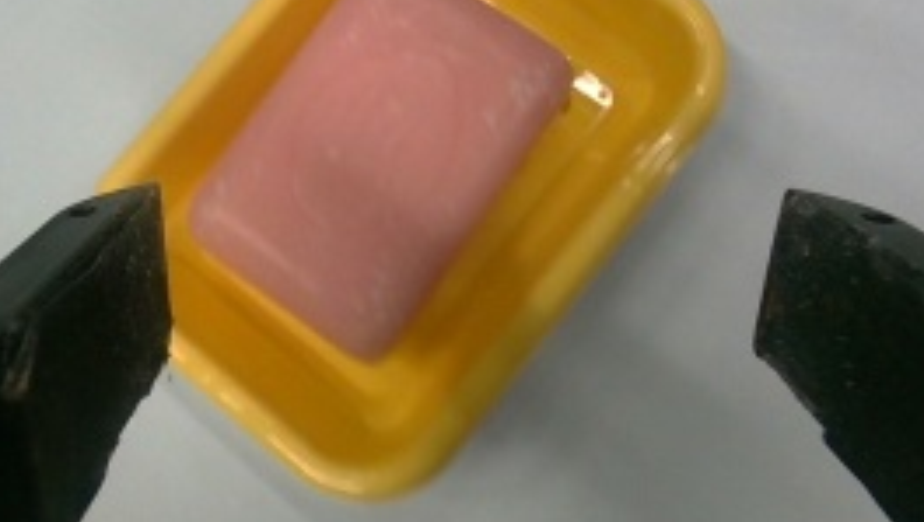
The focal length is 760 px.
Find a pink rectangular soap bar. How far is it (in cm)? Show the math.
Pixel: (383, 148)
Edges: (271, 296), (489, 4)
Size in the image = sqrt((489 - 271)^2 + (296 - 4)^2) = 364 px
True size ≈ 7.5 cm
Distance from the camera = focal length * true size / size in the image = 760 * 7.5 / 364 = 15.7 cm
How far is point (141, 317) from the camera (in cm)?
8.9
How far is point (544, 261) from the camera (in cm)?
15.9
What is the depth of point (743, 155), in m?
0.189
